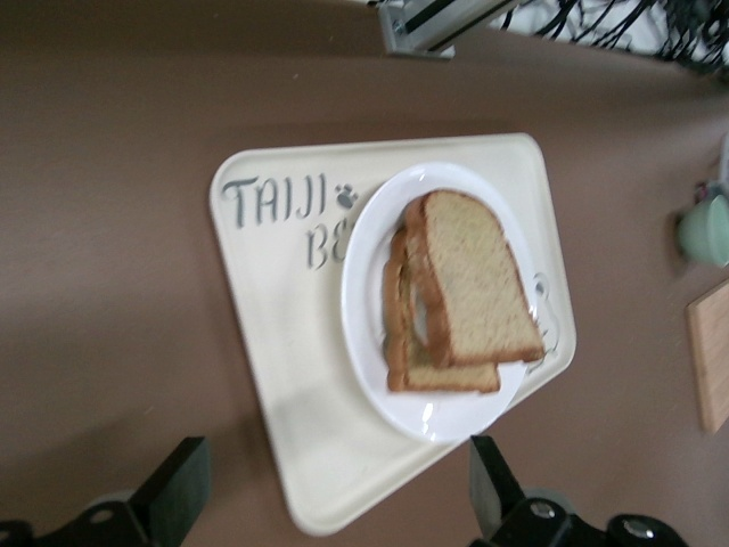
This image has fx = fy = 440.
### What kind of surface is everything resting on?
Everything is resting on a plain brown surface.

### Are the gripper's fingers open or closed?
Open

### For the cream bear-printed tray at (286,343) and the white plate at (370,268), which is farther from the camera?
The white plate.

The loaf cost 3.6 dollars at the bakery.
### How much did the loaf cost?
The loaf cost 3.6 dollars.

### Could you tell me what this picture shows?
Two slices of bread sit on a round white plate on a cream tray, with dark gripper fingers at the bottom edge and a few other items at the right.

